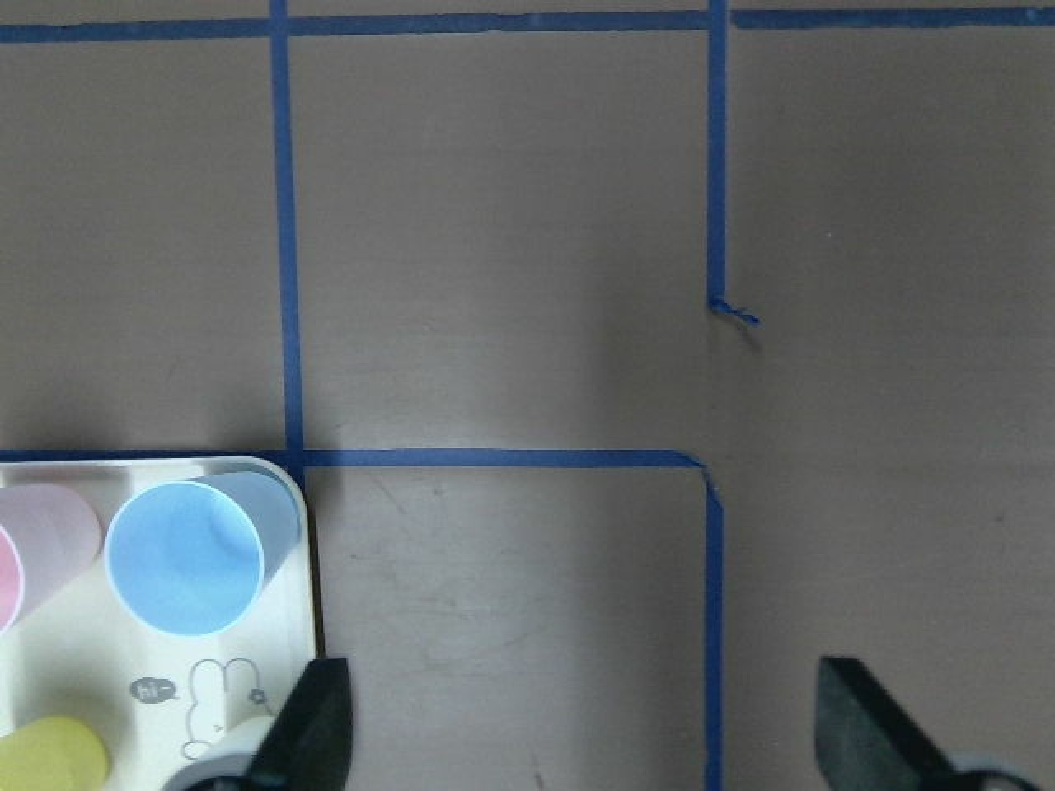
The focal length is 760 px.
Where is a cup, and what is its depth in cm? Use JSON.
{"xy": [195, 547], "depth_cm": 40.4}
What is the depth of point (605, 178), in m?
0.420
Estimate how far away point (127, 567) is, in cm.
37.4
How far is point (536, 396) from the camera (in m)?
0.432
